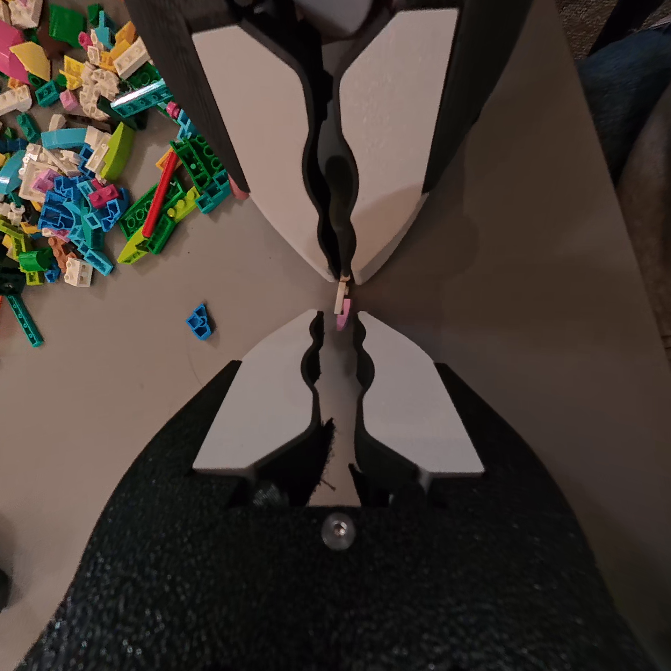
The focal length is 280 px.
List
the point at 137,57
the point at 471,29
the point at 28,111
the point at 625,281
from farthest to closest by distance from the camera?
the point at 28,111 > the point at 137,57 > the point at 625,281 > the point at 471,29

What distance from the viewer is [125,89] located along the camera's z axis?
16.1 centimetres

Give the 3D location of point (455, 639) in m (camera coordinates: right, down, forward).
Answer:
(0.016, 0.042, 0.039)

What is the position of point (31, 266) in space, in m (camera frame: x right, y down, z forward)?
(-0.198, -0.045, 0.183)

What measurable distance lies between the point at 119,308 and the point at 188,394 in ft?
0.240

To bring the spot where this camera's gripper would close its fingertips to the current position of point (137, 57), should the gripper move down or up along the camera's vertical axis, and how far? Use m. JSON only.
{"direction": "up", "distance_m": 0.138}

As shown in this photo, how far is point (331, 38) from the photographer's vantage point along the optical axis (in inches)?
3.46

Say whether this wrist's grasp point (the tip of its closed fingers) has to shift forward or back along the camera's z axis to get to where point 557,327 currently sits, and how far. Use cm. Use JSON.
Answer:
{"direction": "back", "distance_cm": 1.8}

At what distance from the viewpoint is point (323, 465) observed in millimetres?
161

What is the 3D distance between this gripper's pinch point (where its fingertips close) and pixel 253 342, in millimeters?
54

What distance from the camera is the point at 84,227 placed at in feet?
0.566

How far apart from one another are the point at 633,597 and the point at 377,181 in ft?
0.702

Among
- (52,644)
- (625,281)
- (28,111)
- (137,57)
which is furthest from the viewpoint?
(28,111)

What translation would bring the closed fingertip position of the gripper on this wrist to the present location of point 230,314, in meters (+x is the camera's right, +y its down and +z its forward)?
(-0.062, -0.003, 0.021)

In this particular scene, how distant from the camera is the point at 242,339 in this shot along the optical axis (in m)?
0.165

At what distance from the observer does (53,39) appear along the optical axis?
16.4 cm

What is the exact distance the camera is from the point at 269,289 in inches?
6.19

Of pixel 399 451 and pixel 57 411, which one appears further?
pixel 57 411

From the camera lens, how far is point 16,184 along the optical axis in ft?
0.584

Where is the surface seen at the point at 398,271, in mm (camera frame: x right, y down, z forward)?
(31, -32, 140)

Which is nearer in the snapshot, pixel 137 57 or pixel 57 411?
pixel 137 57

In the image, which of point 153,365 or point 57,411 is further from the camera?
point 57,411

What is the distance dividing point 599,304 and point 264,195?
146 mm

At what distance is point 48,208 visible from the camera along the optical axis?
0.558 feet

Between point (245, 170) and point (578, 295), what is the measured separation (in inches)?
5.68

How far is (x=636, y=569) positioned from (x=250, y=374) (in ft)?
0.633

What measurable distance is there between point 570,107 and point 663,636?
0.237 metres
